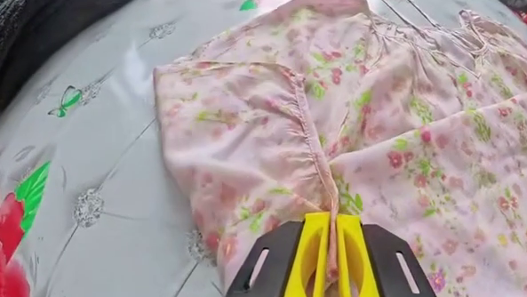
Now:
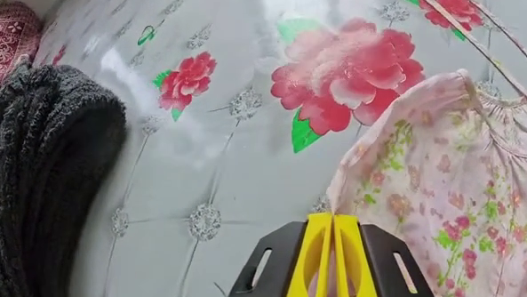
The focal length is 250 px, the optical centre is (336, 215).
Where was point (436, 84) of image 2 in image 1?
out of view
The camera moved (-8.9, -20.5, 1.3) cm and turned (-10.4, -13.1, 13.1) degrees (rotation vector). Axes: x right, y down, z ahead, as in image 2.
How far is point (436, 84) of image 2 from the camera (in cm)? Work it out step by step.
In image 1: out of view, so can't triangulate
Depth by eye ≈ 17.0 cm
